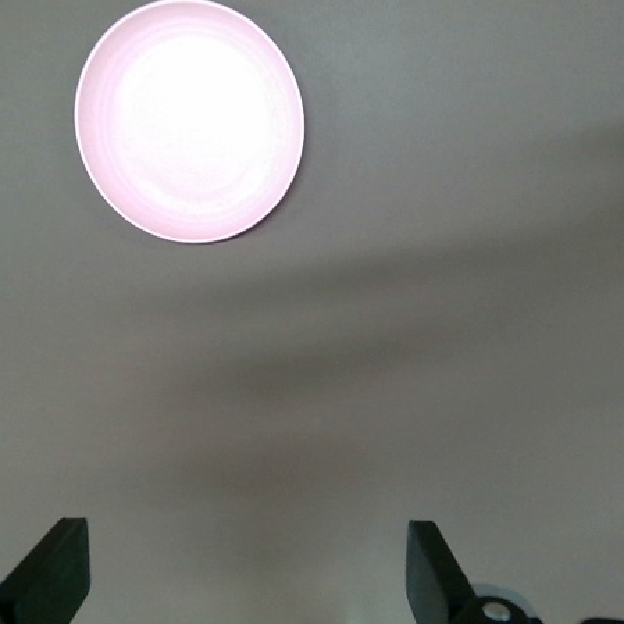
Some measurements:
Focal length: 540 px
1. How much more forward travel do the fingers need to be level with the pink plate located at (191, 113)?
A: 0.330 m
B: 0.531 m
A: 0.330 m
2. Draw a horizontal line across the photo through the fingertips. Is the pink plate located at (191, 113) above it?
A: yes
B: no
A: yes
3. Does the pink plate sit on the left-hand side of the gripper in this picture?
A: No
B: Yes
B: Yes
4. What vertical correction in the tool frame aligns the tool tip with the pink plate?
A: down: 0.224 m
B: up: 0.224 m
B: up: 0.224 m
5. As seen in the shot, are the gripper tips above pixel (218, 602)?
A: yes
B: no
A: yes
